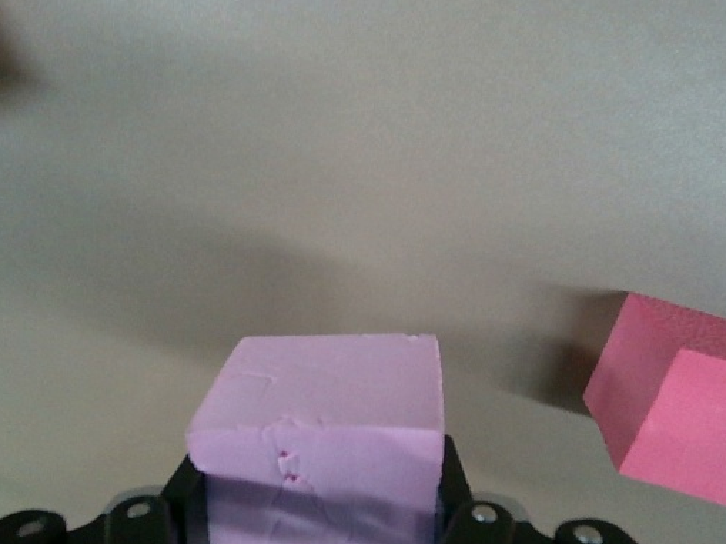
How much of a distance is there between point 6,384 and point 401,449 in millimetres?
293

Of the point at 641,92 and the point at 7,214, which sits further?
the point at 7,214

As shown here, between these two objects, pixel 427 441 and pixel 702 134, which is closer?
pixel 427 441

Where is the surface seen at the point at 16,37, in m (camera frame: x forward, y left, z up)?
(0.259, 0.165, 0.111)

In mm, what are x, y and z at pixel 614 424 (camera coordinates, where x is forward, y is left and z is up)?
(237, -108, -66)

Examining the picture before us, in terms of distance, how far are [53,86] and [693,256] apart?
31.1 cm

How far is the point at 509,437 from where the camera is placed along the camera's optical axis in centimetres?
28.8

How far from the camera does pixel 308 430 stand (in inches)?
4.89

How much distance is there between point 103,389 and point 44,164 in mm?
126

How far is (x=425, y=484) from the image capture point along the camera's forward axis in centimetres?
12.6

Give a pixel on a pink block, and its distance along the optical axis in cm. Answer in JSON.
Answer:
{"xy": [318, 469], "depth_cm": 12.6}

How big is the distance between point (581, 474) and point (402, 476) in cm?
20.4

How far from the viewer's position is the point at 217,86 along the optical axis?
0.254 metres

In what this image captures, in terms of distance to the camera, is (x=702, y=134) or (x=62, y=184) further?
(x=62, y=184)

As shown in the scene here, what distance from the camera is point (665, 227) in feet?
0.812

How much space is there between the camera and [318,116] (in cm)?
25.2

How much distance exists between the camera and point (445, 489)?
0.416ft

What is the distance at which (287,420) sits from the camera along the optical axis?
12.7 cm
